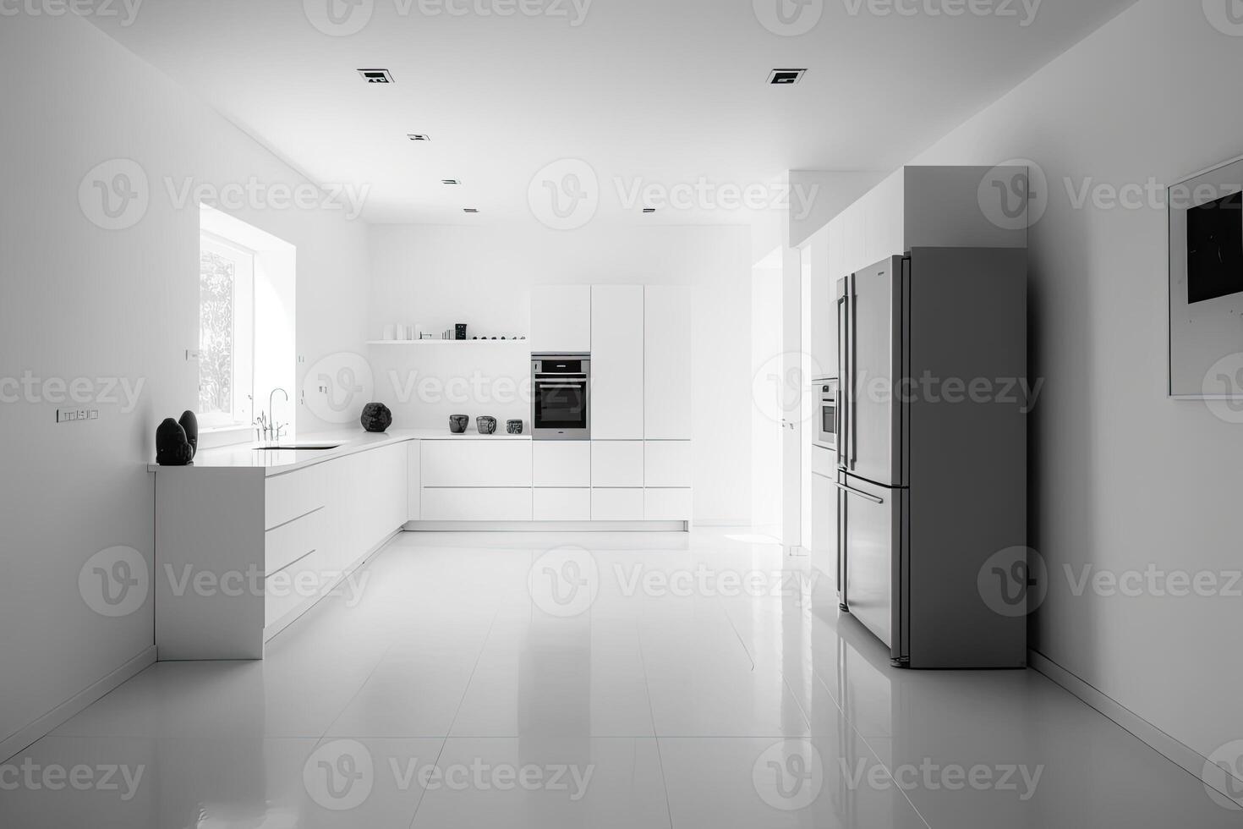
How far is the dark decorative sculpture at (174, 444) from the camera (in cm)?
362.9
